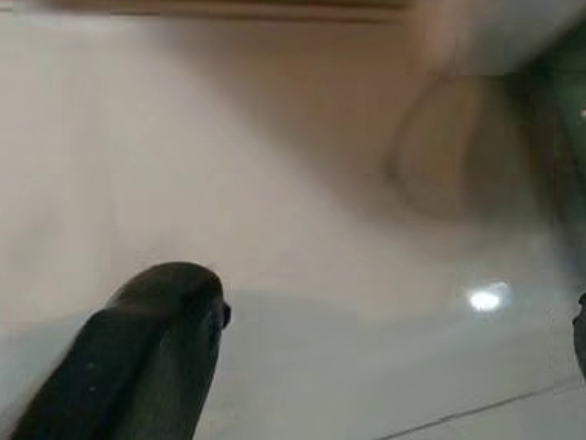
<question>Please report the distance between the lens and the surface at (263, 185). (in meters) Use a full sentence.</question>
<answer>Seen from the camera, the surface at (263, 185) lies at a depth of 0.836m.</answer>
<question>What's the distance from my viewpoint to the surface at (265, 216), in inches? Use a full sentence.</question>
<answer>The surface at (265, 216) is at a depth of 32.5in.</answer>
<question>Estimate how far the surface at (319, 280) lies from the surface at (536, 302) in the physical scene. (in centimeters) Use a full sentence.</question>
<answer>The estimated distance from the surface at (319, 280) to the surface at (536, 302) is 31.5cm.</answer>
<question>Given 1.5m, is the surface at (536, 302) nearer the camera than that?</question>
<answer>yes</answer>
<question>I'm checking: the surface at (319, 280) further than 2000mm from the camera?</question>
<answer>no</answer>
